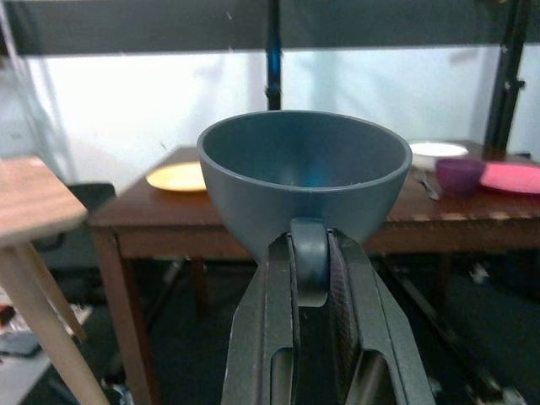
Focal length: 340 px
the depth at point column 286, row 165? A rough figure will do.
It's 0.19 m away.

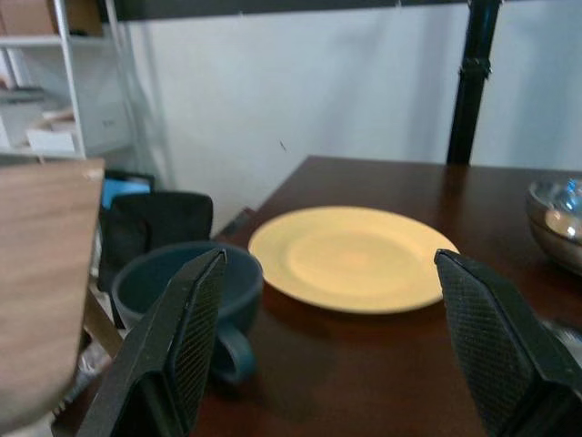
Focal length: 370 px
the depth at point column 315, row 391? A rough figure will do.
It's 0.23 m away.

